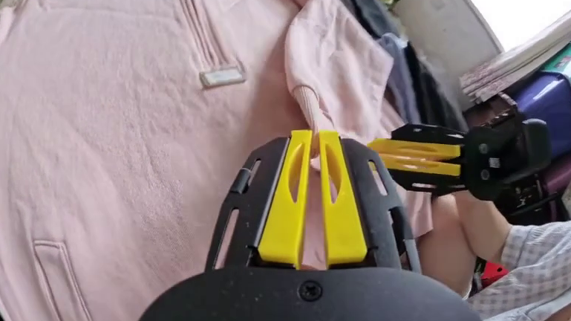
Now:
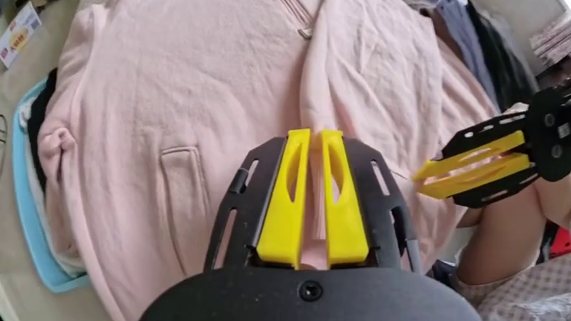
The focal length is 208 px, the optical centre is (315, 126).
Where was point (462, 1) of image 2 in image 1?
[401, 43]
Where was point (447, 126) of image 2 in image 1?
hidden
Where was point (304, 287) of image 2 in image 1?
on the gripper
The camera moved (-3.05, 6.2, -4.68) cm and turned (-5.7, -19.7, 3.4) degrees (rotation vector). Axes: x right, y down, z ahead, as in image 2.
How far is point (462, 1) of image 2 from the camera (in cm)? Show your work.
In image 1: (401, 43)
Lens distortion: too large to triangulate
Estimated depth ≈ 43.7 cm
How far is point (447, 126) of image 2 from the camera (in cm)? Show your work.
In image 1: hidden, so can't triangulate
Estimated depth ≈ 31.4 cm
